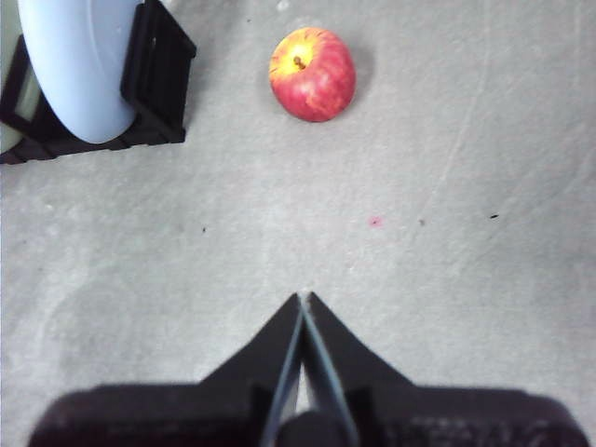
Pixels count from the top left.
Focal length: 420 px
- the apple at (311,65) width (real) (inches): 2.8
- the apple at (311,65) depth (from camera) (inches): 13.5
